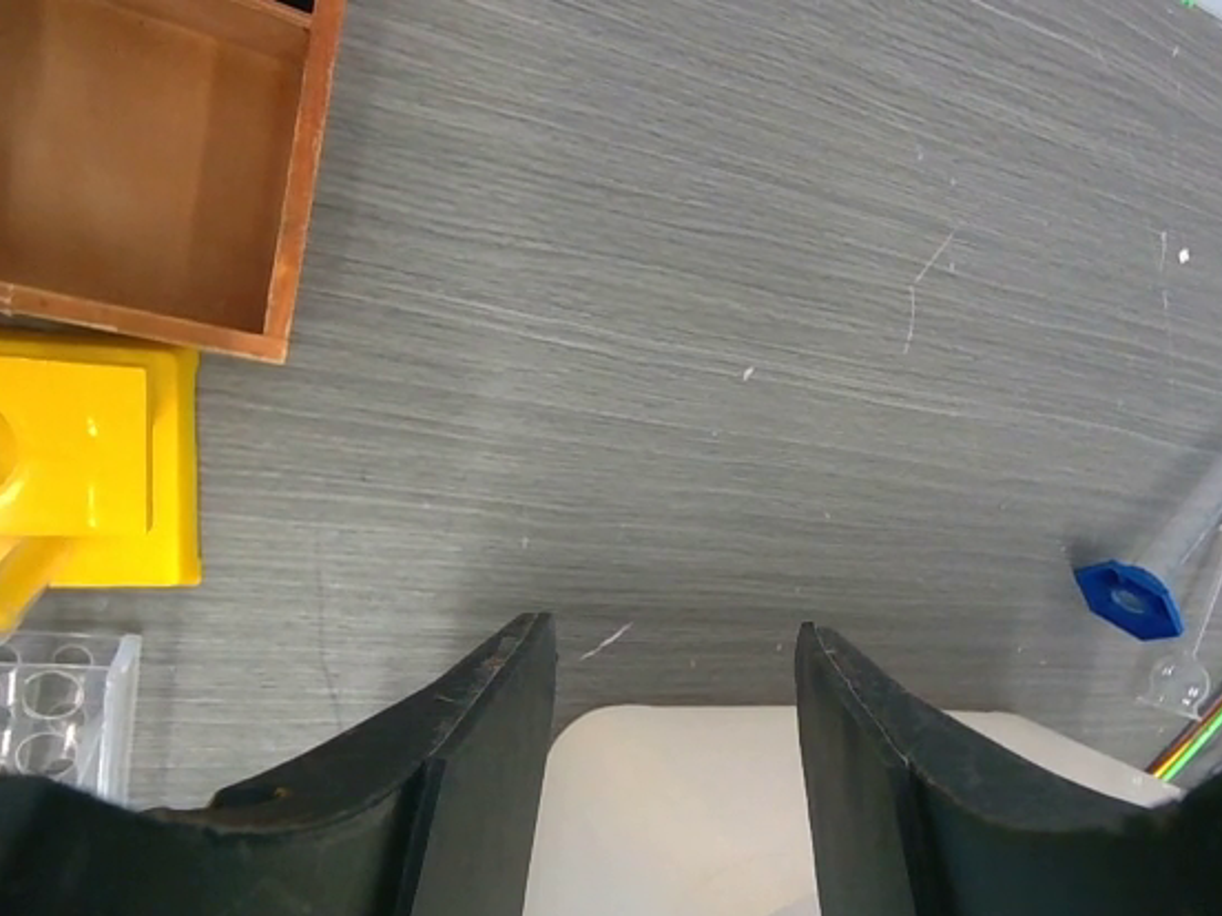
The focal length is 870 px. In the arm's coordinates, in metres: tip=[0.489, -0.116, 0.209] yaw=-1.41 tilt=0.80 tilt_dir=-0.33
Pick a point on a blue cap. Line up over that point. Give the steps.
Blue cap: pixel (1123, 596)
Spot straight below the gripper: (449, 488)
Offset right in the picture ~ 0.338 m
Offset up in the picture ~ -0.071 m
Picture right, in the arm's axes = (cos(yaw), sin(yaw)) = (cos(-1.41), sin(-1.41)) = (0.160, -0.987)
Picture up, in the arm's axes = (-sin(yaw), cos(yaw)) = (0.987, 0.160)
Move = offset right * picture right + offset up * picture up = 0.338 * (0.160, -0.987) + (-0.071) * (0.987, 0.160) = (-0.016, -0.345) m
New position = tip + move = (0.489, -0.116) + (-0.016, -0.345) = (0.473, -0.461) m
Distance to move = sqrt((-0.016)**2 + (-0.345)**2) = 0.345 m
Lined up before moving (within 0.02 m)? 0.345 >= 0.02, so no
